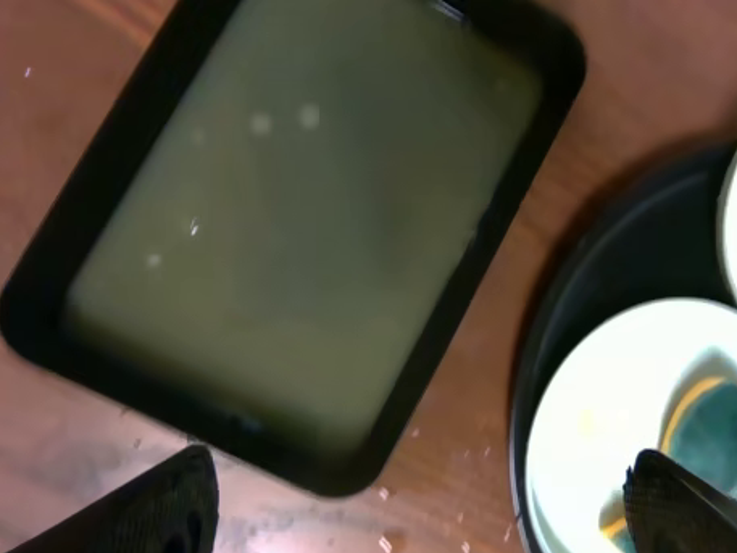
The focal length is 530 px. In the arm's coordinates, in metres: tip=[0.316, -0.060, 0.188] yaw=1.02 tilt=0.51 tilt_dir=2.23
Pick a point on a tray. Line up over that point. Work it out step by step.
Tray: at (642, 258)
Where the gripper would land: (351, 360)
Gap right in the picture ≈ 0.173 m
Gap up in the picture ≈ 0.060 m
Picture right, in the arm's axes = (cos(yaw), sin(yaw)) = (cos(1.02), sin(1.02)) = (0.523, 0.852)
Picture up, in the arm's axes = (-sin(yaw), cos(yaw)) = (-0.852, 0.523)
Move = gap right × picture right + gap up × picture up = 0.173 × (0.523, 0.852) + 0.060 × (-0.852, 0.523) = (0.039, 0.179) m
Target = tip + move = (0.316, -0.060) + (0.039, 0.179) = (0.355, 0.119) m
Length of the move = √(0.039² + 0.179²) = 0.183 m
Already lined up (within 0.02 m)? 0.183 ≥ 0.02, so no
